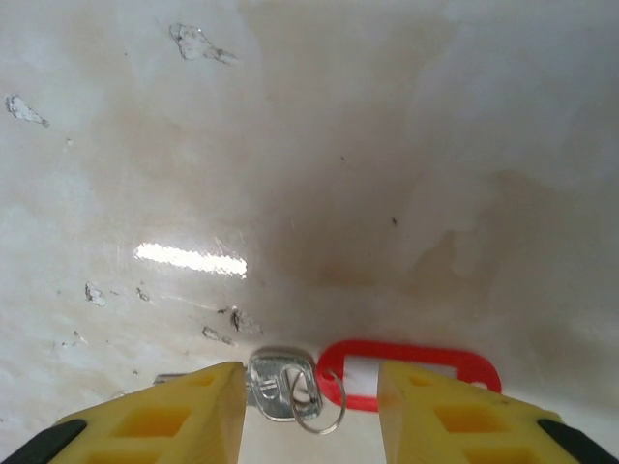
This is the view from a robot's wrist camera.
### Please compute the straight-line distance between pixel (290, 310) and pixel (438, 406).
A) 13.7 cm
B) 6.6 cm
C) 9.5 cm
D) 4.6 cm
D

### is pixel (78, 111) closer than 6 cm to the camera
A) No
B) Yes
A

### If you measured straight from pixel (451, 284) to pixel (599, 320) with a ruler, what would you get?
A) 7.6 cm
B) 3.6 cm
B

